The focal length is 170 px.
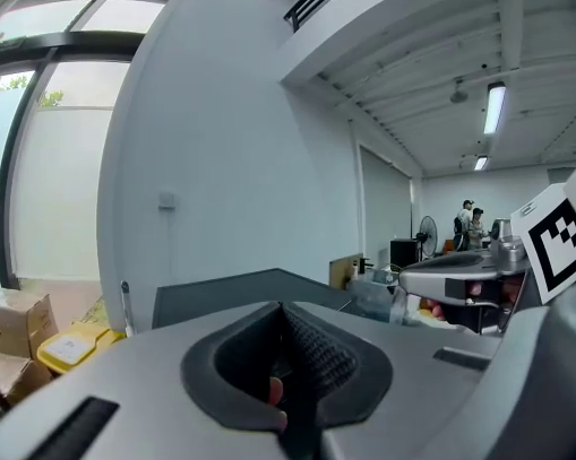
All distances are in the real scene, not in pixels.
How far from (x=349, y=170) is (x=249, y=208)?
56.10 inches

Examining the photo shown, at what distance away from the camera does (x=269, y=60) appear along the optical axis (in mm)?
1211

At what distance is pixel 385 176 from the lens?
306.3 cm

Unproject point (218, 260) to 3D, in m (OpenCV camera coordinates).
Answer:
(-0.448, 0.205, 1.064)

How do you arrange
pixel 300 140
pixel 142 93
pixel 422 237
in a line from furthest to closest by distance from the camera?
pixel 422 237
pixel 300 140
pixel 142 93

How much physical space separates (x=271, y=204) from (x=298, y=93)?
1.234 m

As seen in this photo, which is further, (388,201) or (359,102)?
(388,201)

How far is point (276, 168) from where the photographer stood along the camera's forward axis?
1.319 m

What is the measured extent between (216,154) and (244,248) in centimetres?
67.6

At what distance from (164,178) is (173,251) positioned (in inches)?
17.35

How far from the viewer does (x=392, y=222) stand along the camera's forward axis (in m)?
3.261

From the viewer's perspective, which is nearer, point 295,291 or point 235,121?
point 295,291

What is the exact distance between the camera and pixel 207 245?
3.338 feet

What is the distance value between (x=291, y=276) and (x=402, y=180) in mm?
4446

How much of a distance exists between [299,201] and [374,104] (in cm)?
193.3

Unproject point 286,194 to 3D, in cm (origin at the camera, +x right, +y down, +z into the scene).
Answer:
(-0.8, -29.0, 139.0)

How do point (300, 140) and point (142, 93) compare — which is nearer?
point (142, 93)

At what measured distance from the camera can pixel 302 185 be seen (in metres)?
1.496

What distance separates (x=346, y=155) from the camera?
1.955 m

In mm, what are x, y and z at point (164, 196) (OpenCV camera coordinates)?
(-716, -188, 843)

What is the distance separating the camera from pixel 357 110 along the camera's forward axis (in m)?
1.957

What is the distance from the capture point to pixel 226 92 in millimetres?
1009

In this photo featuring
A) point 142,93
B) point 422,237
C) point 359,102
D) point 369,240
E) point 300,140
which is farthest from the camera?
point 422,237
